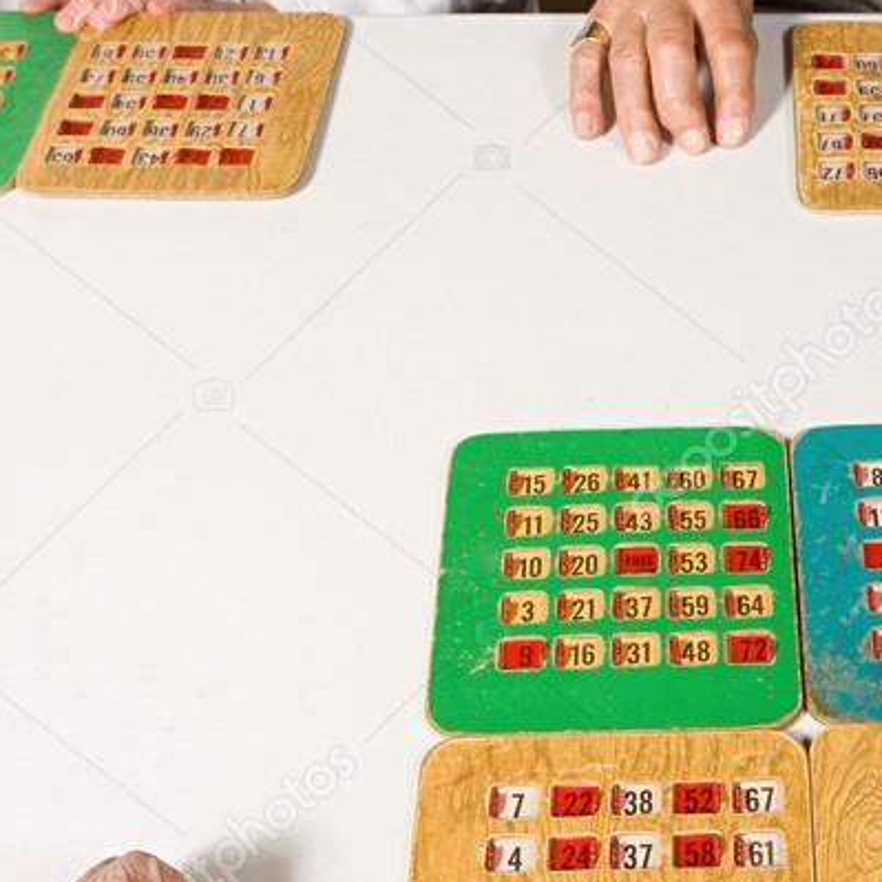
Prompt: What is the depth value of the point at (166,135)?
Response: 121.9 centimeters

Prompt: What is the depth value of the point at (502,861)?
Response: 90.7 centimeters

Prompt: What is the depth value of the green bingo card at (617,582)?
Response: 99.9 centimeters

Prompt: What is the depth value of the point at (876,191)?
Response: 116.9 centimeters

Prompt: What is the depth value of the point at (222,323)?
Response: 112.0 centimeters

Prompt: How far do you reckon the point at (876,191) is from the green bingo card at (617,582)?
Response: 32.0 centimeters

